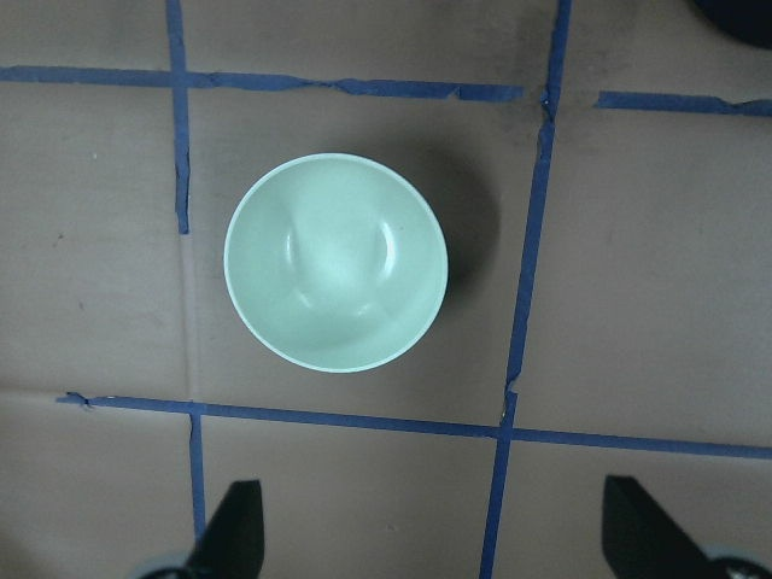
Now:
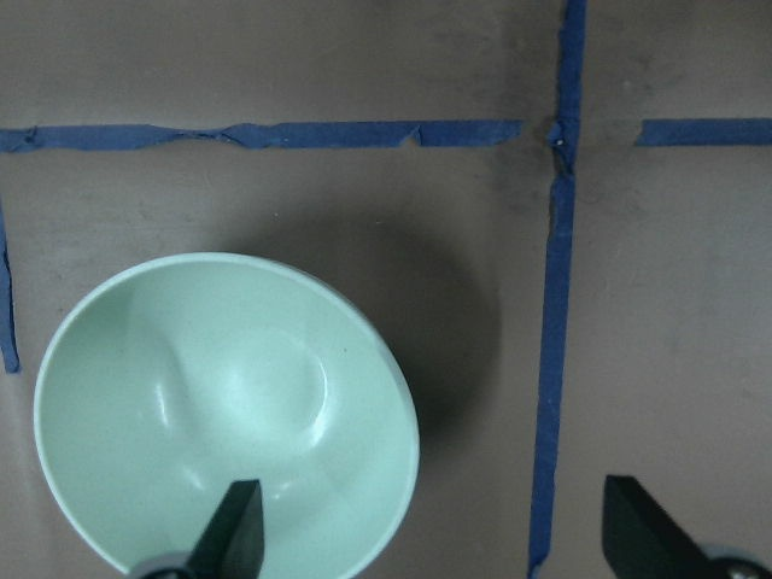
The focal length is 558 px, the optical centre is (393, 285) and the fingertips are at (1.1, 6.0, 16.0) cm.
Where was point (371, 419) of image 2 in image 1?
[416, 269]
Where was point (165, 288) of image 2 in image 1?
[301, 177]
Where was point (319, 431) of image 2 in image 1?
[381, 278]
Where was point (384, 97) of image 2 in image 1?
[439, 66]
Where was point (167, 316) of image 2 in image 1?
[295, 197]
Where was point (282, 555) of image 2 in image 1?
[356, 349]
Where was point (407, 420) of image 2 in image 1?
[440, 268]
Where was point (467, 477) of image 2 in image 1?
[470, 319]
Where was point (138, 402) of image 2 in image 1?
[275, 250]
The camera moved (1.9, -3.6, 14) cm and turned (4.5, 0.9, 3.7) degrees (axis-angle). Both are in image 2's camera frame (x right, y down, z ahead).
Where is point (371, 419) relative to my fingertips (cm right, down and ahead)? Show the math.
Match in image 1: (416, 269)
Lens distortion: small
Without the rotation = (416, 269) rotated by (-4.5, -0.9, -3.7) degrees = (408, 312)
Shift in y = 312 - 419 = -107 px
Pixels from centre = 312 - 285 = 27 px
Depth = (focal length * move down - pixels from centre * move ahead) / shift = (558 * (-3.6) - 27 * 14) / (-107) = (-2008.8 - 378) / (-107) = -2386.8 / (-107) = 22.3 cm
Right of the camera = (x - centre x) * depth / focal length = (371 - 393) * 22.3 / 558 = -0.9 cm
Down from the camera = (y - centre y) * depth / focal length = (419 - 285) * 22.3 / 558 = 5.4 cm
From the fingertips = (right, down, depth) - fingertips = (-0.9, 5.4, 22.3) - (1.1, 6.0, 16.0) = (-2.0, -0.6, 6.3) cm
Between the fingers? no
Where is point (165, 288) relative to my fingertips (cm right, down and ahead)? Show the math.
Match in image 1: (301, 177)
Lens distortion: small
Without the rotation = (301, 177) rotated by (-4.5, -0.9, -3.7) degrees = (288, 228)
Shift in x = 288 - 165 = 123 px
Pixels from centre = 288 - 393 = -105 px
Depth = (focal length * move right - pixels from centre * move ahead) / shift = (558 * 1.9 - (-105) * 14) / 123 = (1060.2 - (-1470)) / 123 = 2530.2 / 123 = 20.6 cm
Right of the camera = (x - centre x) * depth / focal length = (165 - 393) * 20.6 / 558 = -8.4 cm
Down from the camera = (y - centre y) * depth / focal length = (288 - 285) * 20.6 / 558 = 0.1 cm
From the fingertips = (right, down, depth) - fingertips = (-8.4, 0.1, 20.6) - (1.1, 6.0, 16.0) = (-9.5, -5.9, 4.6) cm
Between the fingers? no
